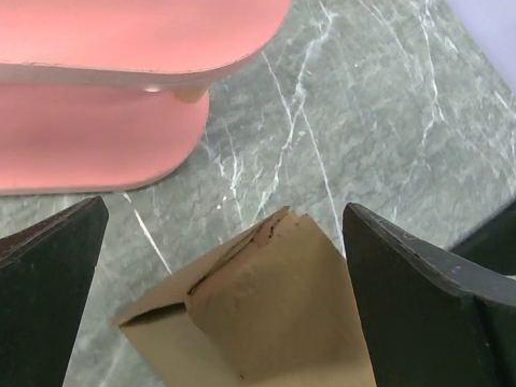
**Question:** Is the cardboard at <251, 333> within a radius of 80mm around the gripper fingertips? Return a boolean.
**Answer:** True

